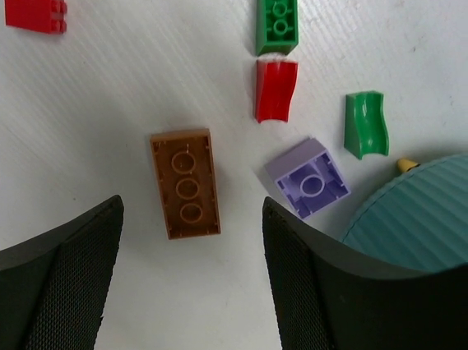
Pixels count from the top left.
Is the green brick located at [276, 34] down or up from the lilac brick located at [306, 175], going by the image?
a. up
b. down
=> a
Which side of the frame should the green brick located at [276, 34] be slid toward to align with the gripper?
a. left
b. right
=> a
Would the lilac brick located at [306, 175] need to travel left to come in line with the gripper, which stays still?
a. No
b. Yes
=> b
